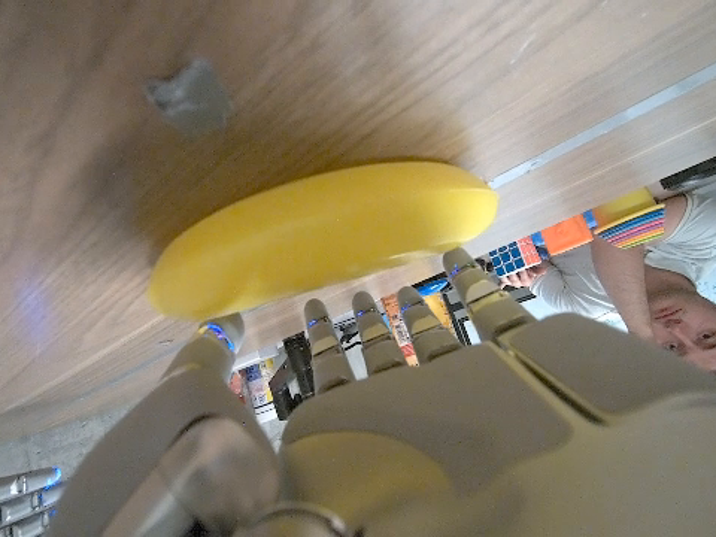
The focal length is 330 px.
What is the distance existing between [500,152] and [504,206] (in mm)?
99

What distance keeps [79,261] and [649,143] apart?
31.9 cm

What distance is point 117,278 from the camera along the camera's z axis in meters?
0.131

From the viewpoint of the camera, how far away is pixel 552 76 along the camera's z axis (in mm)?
118

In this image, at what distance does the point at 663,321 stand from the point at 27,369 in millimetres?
1203

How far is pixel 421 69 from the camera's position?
0.091m

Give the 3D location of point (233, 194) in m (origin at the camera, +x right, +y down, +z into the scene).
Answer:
(-0.042, -0.023, 0.108)

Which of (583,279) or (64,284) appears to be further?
(583,279)

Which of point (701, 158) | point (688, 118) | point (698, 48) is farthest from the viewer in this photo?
point (701, 158)

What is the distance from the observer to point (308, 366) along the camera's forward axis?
0.610 meters

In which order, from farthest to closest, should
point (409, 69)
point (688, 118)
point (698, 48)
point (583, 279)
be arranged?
point (583, 279) → point (688, 118) → point (698, 48) → point (409, 69)

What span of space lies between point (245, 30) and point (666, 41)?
140 mm

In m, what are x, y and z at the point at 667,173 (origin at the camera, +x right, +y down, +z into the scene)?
(0.302, -0.085, 0.372)

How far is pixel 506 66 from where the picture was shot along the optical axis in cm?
10.4

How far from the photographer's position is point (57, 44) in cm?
5.1

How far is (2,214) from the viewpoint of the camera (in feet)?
0.250

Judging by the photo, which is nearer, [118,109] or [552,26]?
[118,109]

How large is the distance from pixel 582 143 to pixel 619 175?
0.142 m

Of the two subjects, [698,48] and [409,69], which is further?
[698,48]

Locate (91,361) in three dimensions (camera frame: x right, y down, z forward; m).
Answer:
(-0.220, 0.071, 0.245)

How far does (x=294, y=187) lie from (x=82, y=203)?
6.0 cm

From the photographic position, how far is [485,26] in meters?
0.086

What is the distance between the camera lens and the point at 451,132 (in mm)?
125
